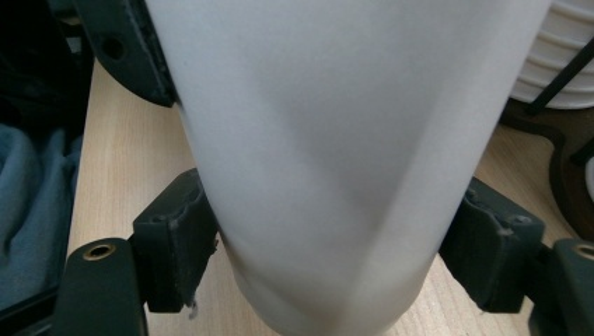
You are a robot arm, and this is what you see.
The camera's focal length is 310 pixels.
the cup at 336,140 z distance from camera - 47 millimeters
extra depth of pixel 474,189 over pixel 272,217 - 21 millimeters
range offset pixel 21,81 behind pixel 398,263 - 178 millimeters
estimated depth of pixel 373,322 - 82 millimeters
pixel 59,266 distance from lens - 186 millimeters
